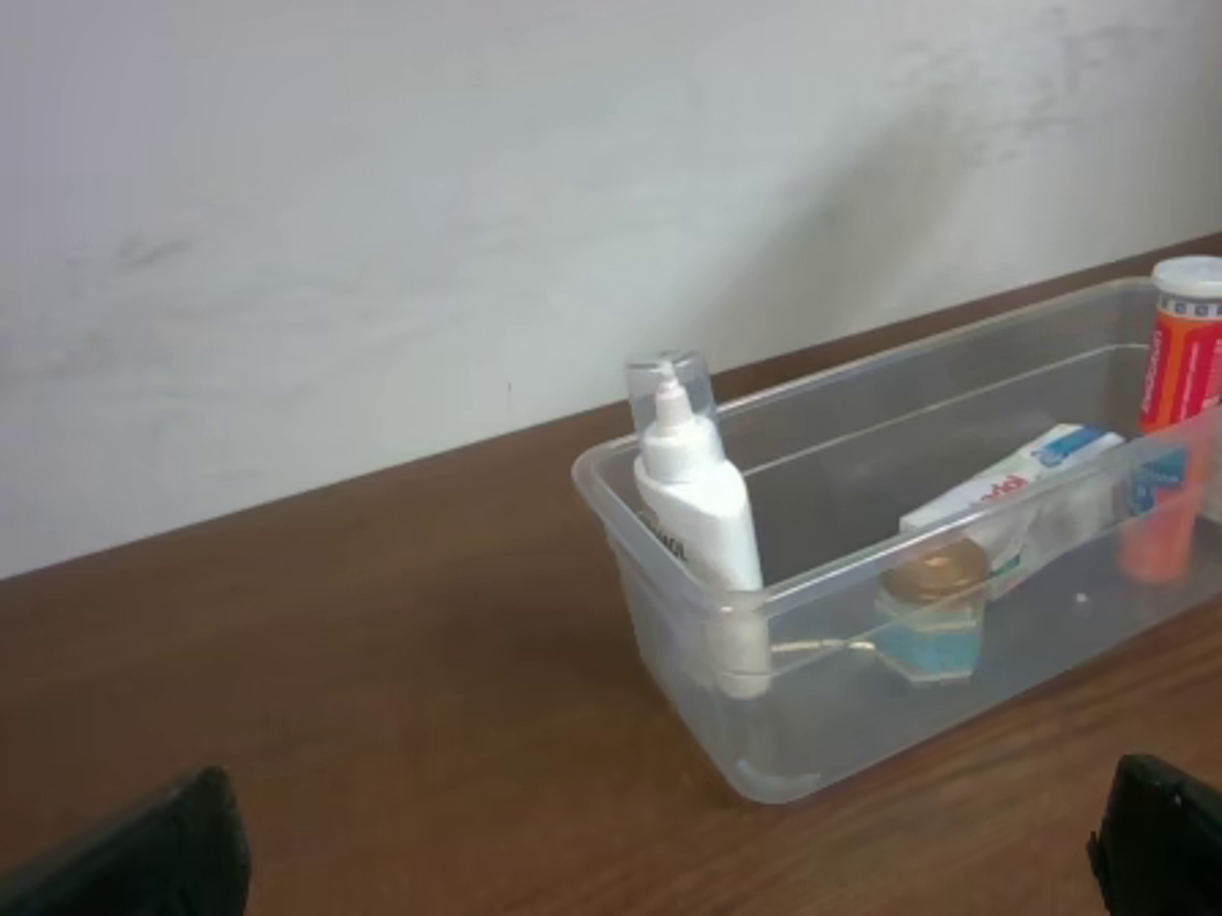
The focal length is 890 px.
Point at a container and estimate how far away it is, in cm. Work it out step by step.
Pixel: (851, 441)
Edge pixels: (957, 329), (1070, 669)
Size in pixels = √((1070 - 957)² + (669 - 329)²) = 358 px
Real size ≈ 16.2 cm
Depth = focal length × real size / size in pixels = 890 × 16.2 / 358 = 40.3 cm
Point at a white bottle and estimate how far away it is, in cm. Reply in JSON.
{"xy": [687, 477], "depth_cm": 31.9}
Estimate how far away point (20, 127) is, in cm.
47.1
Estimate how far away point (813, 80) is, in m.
0.63
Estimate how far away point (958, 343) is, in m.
0.42
